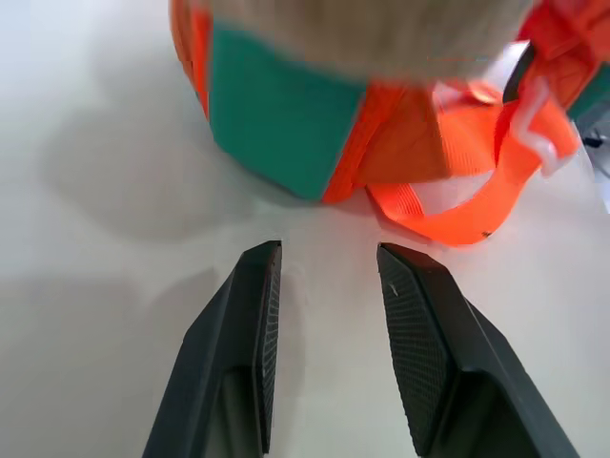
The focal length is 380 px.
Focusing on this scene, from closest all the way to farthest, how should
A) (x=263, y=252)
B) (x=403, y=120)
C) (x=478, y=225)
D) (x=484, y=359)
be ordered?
(x=484, y=359) < (x=263, y=252) < (x=403, y=120) < (x=478, y=225)

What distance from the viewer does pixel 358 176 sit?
5.79 inches

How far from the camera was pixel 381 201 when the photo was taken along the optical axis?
0.171 meters

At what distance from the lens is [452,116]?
0.711ft

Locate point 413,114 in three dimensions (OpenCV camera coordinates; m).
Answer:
(0.035, -0.038, 0.123)

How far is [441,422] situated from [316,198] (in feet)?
0.339

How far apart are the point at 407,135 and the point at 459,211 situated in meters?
0.068

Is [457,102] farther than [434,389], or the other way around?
[457,102]

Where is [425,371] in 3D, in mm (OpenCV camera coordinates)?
(21, 25, 66)

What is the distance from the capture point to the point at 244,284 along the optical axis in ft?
0.238

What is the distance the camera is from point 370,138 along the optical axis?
0.129m

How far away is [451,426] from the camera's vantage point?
63 millimetres

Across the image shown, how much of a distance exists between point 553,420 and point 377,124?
0.309 feet

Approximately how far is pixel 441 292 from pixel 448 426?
0.075 ft

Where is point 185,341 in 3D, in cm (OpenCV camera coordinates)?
(-2.1, 1.9, 6.5)

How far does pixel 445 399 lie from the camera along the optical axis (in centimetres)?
6.1

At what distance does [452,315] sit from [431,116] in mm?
80

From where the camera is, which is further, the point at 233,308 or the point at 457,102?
the point at 457,102

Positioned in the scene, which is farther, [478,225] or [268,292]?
[478,225]

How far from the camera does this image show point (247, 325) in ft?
0.211

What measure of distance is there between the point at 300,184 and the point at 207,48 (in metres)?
0.058

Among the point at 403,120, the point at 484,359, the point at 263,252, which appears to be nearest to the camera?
the point at 484,359

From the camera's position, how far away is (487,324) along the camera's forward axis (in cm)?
6.5
